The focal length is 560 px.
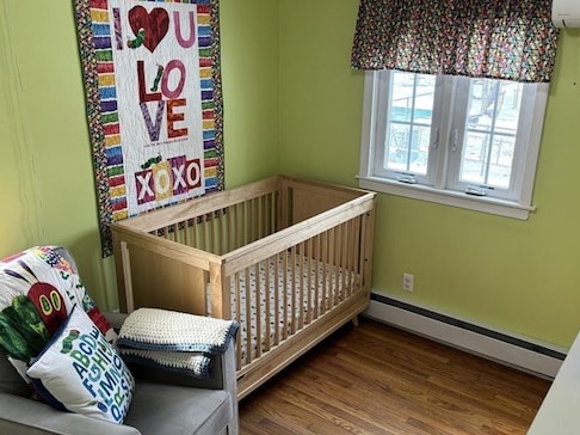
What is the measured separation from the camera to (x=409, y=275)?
3.37 m

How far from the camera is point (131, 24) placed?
2.67 m

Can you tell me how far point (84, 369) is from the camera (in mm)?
1880

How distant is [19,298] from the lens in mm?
1964

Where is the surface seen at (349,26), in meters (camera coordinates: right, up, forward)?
(0.34, 1.09, 3.23)

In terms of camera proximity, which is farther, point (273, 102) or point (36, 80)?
point (273, 102)

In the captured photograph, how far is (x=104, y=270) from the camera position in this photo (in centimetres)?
281

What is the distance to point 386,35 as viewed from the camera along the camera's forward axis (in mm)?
3023

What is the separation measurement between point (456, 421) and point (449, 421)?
3 centimetres

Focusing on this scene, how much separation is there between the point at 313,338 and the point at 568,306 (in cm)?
136

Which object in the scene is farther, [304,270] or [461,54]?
[304,270]

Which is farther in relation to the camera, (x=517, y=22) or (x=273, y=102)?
(x=273, y=102)

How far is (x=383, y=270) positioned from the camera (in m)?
3.50

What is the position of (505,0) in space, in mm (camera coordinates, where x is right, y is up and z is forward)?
(1024, 1029, 2620)

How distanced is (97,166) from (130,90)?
15.7 inches

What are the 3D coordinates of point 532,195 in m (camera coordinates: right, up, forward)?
(1.24, 0.11, 2.80)

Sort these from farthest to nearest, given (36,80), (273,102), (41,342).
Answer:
(273,102)
(36,80)
(41,342)

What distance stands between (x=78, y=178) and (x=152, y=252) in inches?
19.0

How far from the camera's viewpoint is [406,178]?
3272 mm

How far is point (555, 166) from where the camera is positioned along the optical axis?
2.70 metres

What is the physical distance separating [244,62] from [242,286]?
1.31m

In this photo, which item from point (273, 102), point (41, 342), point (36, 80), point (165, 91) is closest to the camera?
point (41, 342)

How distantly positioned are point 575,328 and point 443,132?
1.25m
